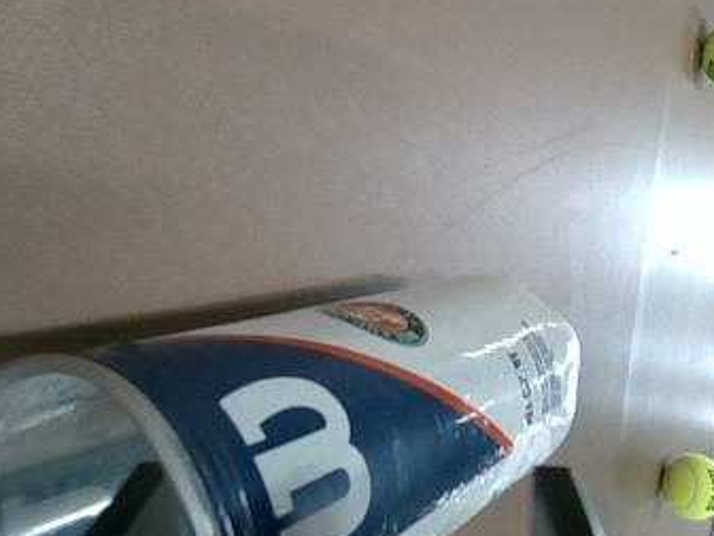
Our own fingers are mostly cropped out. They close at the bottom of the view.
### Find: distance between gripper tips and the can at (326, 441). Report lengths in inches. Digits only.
0.7

